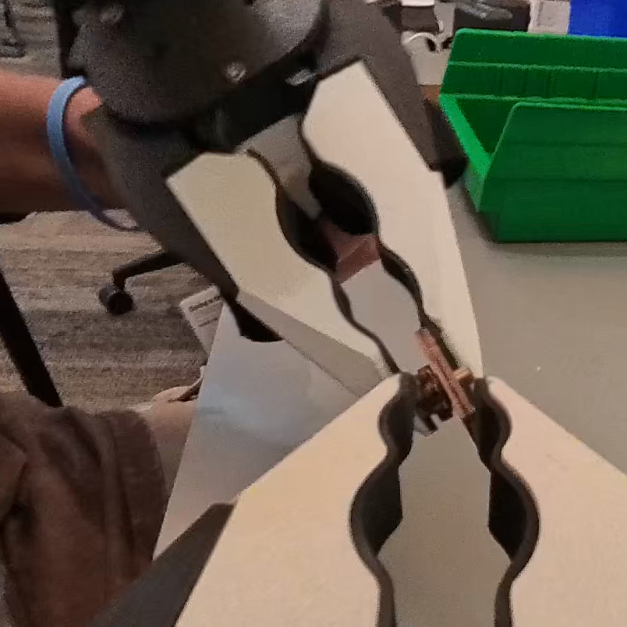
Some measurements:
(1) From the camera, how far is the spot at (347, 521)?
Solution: About 8.8 centimetres from the camera.
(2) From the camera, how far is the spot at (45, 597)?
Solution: About 29.9 centimetres from the camera.
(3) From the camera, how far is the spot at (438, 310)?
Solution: About 17.1 centimetres from the camera.
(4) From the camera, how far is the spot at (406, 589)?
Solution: About 24.0 centimetres from the camera.
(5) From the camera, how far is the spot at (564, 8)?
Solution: About 103.9 centimetres from the camera.
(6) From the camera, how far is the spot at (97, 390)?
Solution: About 143.0 centimetres from the camera.
